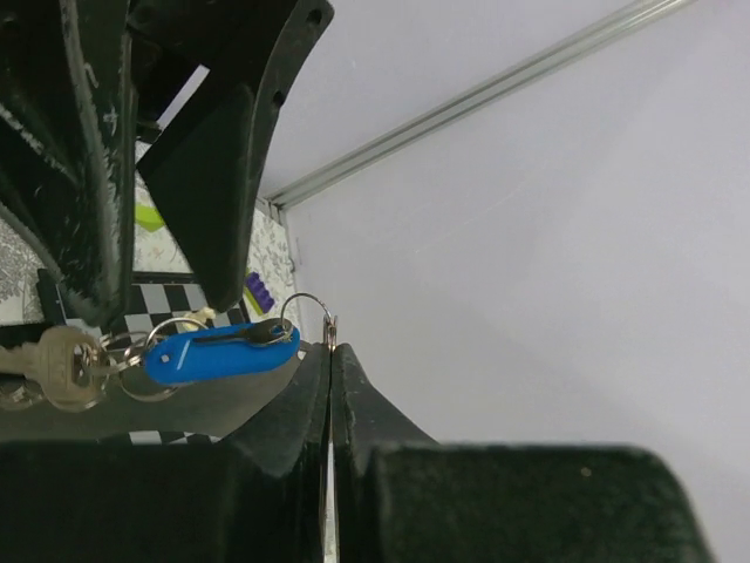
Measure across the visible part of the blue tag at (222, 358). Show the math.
Real size ≈ 1.4 cm
Opposite edges: (218, 329), (225, 376)
Size in the image = √((225 - 218)² + (376 - 329)²) = 48 px
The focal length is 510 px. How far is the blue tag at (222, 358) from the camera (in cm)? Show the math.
Depth = focal length · real size / size in the image = 510 · 1.4 / 48 = 14.9 cm
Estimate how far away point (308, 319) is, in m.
0.944
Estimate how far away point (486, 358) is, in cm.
76.0
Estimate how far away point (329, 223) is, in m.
0.998
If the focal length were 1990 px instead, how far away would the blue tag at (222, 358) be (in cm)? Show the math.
Depth = focal length · real size / size in the image = 1990 · 1.4 / 48 = 58.0 cm
